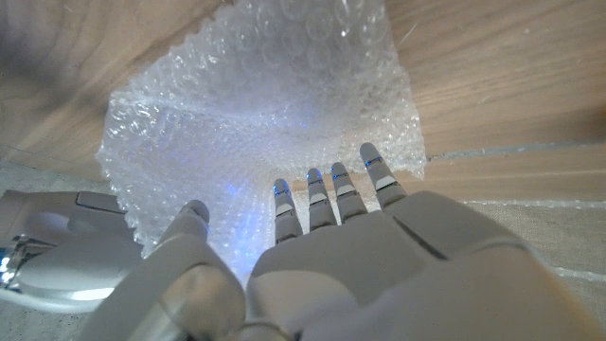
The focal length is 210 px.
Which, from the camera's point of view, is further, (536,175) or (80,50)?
(536,175)

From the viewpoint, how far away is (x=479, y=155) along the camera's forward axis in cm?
24.0

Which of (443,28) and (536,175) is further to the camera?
(536,175)

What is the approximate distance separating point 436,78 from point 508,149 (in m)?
0.154

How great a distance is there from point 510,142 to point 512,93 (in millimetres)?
87

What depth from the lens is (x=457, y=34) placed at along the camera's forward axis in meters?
0.110

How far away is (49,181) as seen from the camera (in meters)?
0.576

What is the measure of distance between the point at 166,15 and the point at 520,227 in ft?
1.951

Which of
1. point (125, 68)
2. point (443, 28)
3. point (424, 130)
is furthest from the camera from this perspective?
point (424, 130)

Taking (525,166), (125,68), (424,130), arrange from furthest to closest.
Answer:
(525,166) > (424,130) > (125,68)

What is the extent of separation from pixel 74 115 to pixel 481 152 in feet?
1.522

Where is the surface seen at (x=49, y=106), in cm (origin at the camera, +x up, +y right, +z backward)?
(7.0, -27.1, -23.0)

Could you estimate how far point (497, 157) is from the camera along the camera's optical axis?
24.0 cm

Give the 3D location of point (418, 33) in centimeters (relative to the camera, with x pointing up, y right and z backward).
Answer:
(6.9, 6.3, -11.1)

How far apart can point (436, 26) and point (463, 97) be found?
71 millimetres

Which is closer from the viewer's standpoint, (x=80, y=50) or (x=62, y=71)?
(x=80, y=50)

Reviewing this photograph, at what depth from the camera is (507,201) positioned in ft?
1.321

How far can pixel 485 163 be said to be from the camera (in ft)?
0.838

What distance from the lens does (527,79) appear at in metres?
0.133

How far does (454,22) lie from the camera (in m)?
0.104

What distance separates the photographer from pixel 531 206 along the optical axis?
39.7 centimetres

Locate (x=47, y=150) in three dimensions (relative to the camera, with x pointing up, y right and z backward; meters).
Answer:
(0.045, -0.474, -0.399)

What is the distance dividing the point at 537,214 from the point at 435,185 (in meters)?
0.218
